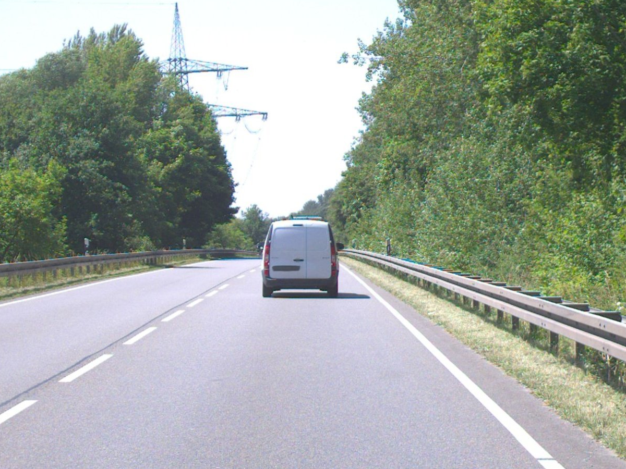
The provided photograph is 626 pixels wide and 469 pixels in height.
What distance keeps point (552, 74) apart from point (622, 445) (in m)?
26.4

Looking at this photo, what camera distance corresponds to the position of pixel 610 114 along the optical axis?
37.4m

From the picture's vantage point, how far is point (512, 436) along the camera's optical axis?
13.1 metres

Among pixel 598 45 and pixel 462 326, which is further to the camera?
pixel 598 45

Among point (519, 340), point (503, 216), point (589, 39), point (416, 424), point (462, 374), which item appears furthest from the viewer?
point (503, 216)

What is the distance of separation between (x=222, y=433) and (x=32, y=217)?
47.3m

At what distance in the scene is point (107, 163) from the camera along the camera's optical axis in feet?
263

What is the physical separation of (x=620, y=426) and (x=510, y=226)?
35536mm

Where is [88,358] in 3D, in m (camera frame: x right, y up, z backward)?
(-2.60, -1.43, -20.81)

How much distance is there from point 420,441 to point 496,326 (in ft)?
41.7

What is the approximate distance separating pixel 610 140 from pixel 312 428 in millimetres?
29151

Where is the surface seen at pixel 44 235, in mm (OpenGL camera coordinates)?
(-9318, -42, -62167)

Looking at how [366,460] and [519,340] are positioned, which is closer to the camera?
[366,460]

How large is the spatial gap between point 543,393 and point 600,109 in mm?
21497

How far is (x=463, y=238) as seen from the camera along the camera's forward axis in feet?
169

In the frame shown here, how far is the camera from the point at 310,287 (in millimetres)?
40198

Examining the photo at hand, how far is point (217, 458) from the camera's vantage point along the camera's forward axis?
11.9m

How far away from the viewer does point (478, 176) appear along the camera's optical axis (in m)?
52.8

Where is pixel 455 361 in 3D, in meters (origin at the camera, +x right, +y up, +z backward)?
(1.63, -1.45, -20.42)

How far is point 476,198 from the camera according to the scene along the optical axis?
50392 millimetres

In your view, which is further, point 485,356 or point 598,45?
point 598,45

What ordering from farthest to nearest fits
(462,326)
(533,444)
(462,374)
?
1. (462,326)
2. (462,374)
3. (533,444)

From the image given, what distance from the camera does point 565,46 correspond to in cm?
3712
